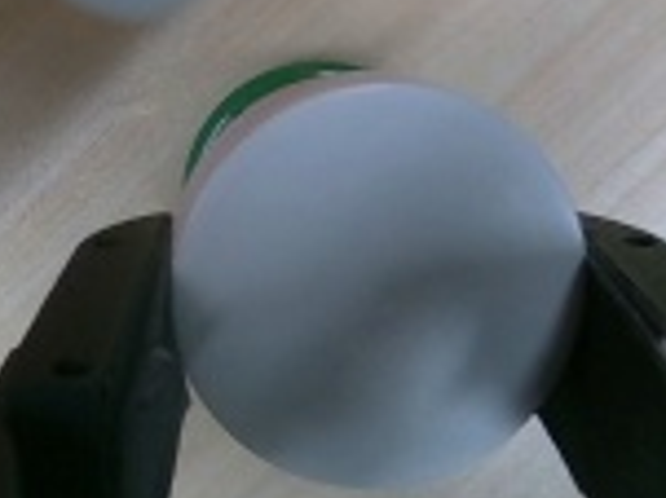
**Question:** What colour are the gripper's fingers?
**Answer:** The gripper's fingers are black.

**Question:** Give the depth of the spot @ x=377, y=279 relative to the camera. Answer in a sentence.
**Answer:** Its depth is about 92 millimeters.

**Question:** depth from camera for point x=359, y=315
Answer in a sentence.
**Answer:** Point x=359, y=315 sits about 92 millimeters away.

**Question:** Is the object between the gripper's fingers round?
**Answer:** Yes, it is round.

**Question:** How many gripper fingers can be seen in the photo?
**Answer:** Two fingers.

